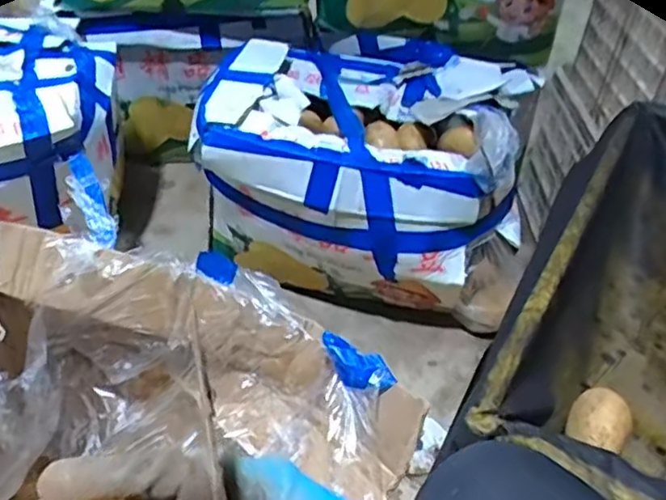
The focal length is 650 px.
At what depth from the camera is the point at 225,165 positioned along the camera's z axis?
97.5cm

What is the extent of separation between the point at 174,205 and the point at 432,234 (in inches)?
23.76

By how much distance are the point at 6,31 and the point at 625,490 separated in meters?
1.18

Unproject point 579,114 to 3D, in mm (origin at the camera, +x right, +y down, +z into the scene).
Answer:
(436, -239, 1143)

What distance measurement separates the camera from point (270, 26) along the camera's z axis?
1.24m

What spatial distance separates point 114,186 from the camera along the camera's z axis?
1.18 meters

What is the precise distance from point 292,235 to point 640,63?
601 mm

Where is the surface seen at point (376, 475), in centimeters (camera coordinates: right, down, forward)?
(3.7, 19.1, 54.7)

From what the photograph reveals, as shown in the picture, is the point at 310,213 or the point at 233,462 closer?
the point at 233,462

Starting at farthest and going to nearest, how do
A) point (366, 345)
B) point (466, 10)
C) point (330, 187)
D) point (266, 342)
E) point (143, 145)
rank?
point (143, 145), point (466, 10), point (366, 345), point (330, 187), point (266, 342)

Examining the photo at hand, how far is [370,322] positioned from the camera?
1.09 metres

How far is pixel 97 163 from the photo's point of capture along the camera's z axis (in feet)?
3.49

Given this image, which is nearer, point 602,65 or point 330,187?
point 330,187

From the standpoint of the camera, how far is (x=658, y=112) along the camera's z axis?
0.81 metres

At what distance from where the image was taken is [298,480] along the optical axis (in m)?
0.27

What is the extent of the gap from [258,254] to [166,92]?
1.433ft

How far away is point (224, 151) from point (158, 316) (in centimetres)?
41.8

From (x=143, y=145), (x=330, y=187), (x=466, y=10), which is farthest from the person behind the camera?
(x=143, y=145)

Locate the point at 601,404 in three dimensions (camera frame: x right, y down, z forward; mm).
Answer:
(272, 157, 655)

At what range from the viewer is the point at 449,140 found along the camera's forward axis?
3.364 ft

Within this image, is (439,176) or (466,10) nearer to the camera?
(439,176)

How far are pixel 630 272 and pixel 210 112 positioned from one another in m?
0.64

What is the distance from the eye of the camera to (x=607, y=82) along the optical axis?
1.10 metres
